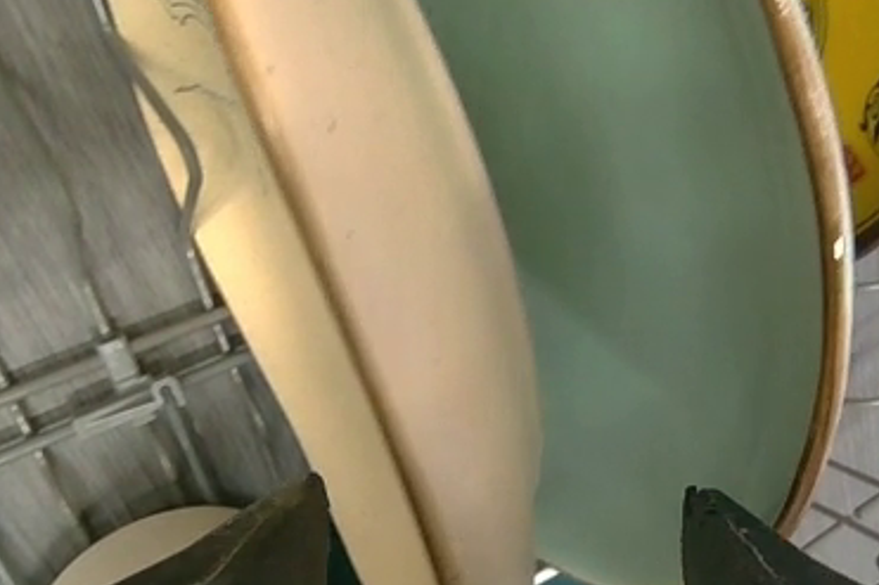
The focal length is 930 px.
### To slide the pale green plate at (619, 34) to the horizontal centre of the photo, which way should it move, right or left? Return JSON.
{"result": "left"}

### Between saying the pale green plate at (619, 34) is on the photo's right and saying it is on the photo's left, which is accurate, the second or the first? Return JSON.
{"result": "the first"}

